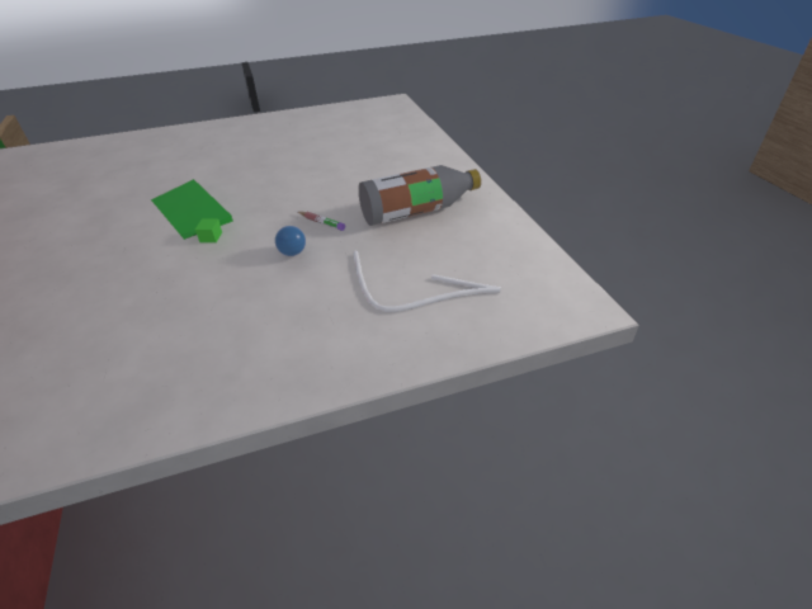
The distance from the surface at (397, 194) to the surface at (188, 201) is 13.1 inches.
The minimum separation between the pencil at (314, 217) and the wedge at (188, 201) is 3.6 inches.
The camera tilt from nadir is 49°.
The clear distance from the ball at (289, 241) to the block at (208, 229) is 3.7 inches.
